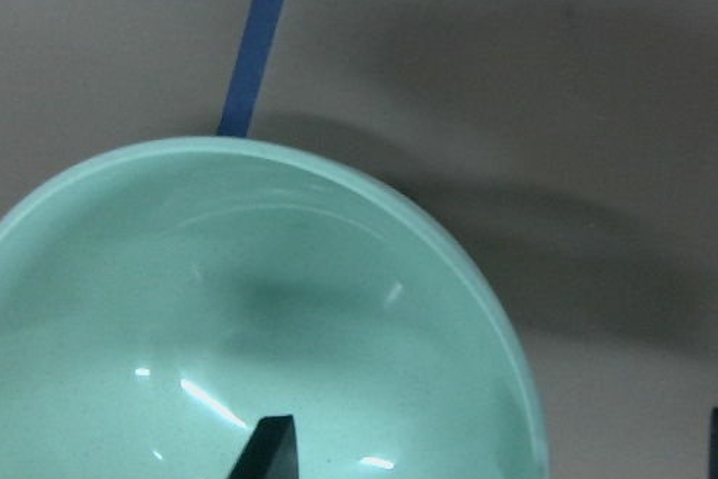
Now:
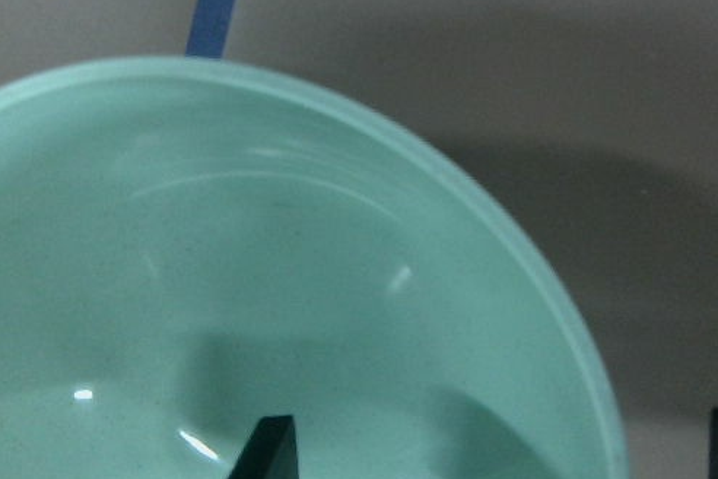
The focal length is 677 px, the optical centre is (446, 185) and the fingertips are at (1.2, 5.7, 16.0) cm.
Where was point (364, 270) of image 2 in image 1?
[365, 281]
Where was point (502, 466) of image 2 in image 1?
[465, 442]
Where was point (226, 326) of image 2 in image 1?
[256, 314]
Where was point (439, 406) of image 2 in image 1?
[421, 391]
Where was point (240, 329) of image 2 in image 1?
[266, 317]
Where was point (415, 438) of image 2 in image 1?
[400, 415]
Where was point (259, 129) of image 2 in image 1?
[281, 179]
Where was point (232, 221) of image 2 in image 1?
[260, 237]
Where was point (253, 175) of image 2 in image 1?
[277, 207]
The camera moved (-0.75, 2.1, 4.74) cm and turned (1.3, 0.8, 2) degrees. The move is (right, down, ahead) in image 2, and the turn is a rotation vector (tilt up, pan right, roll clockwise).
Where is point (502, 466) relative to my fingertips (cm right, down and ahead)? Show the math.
Match in image 1: (465, 442)
Lens distortion: small
Without the rotation = (465, 442) rotated by (-1.3, -0.8, -2) degrees = (465, 459)
Parallax in x = 465 - 502 = -37 px
Pixels from centre = 465 - 446 = 19 px
Depth = (focal length · move right - pixels from centre · move ahead) / parallax = (677 · (-0.75) - 19 · 4.74) / (-37) = (-507.75 - 90.06) / (-37) = -597.81 / (-37) = 16.2 cm
Right of the camera = (x - centre x) · depth / focal length = (502 - 446) · 16.2 / 677 = 1.3 cm
Down from the camera = (y - centre y) · depth / focal length = (466 - 185) · 16.2 / 677 = 6.7 cm
From the fingertips = (right, down, depth) - fingertips = (1.3, 6.7, 16.2) - (1.2, 5.7, 16.0) = (0.1, 1.0, 0.2) cm
Between the fingers? maybe
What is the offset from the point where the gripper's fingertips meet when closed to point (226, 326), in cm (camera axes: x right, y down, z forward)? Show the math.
Match in image 1: (256, 314)
Lens distortion: small
Without the rotation = (256, 314) rotated by (-1.3, -0.8, -2) degrees = (250, 337)
Parallax in x = 250 - 226 = 24 px
Pixels from centre = 250 - 446 = -196 px
Depth = (focal length · move right - pixels from centre · move ahead) / parallax = (677 · (-0.75) - (-196) · 4.74) / 24 = (-507.75 - (-929.04)) / 24 = 421.29 / 24 = 17.6 cm
Right of the camera = (x - centre x) · depth / focal length = (226 - 446) · 17.6 / 677 = -5.7 cm
Down from the camera = (y - centre y) · depth / focal length = (326 - 185) · 17.6 / 677 = 3.7 cm
From the fingertips = (right, down, depth) - fingertips = (-5.7, 3.7, 17.6) - (1.2, 5.7, 16.0) = (-6.9, -2.0, 1.6) cm
Between the fingers? no
